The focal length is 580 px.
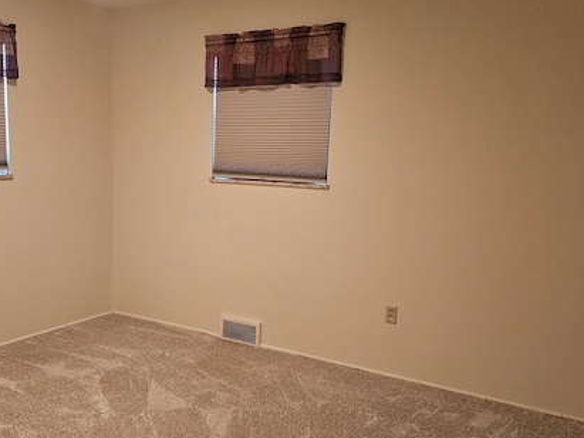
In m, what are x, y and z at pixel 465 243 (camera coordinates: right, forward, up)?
(0.96, 3.33, -0.14)

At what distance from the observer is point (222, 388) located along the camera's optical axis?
10.5 ft

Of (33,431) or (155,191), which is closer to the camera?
(33,431)

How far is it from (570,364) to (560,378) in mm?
94

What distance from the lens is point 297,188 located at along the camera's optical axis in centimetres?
378

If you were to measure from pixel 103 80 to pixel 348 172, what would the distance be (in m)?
2.09

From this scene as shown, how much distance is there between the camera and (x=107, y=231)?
4.52 metres

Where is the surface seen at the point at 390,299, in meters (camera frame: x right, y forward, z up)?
(0.59, 3.56, -0.49)

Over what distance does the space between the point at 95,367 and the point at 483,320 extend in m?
2.29

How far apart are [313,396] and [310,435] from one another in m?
0.47

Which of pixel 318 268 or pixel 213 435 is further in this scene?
pixel 318 268

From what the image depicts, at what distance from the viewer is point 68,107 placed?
4.07 m

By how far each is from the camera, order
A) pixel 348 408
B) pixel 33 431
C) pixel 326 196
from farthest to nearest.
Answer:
pixel 326 196 → pixel 348 408 → pixel 33 431

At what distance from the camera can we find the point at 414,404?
319cm

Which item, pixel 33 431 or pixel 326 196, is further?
pixel 326 196

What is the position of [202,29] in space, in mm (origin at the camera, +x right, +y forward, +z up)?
(-629, 4027, 1318)

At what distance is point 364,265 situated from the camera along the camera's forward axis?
3608 millimetres

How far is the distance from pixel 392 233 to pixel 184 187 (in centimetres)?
159

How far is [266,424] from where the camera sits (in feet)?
9.26

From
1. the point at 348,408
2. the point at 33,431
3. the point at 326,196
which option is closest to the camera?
the point at 33,431

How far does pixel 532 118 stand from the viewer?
10.3 feet

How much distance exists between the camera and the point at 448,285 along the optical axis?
11.1 ft

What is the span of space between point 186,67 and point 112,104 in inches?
29.6
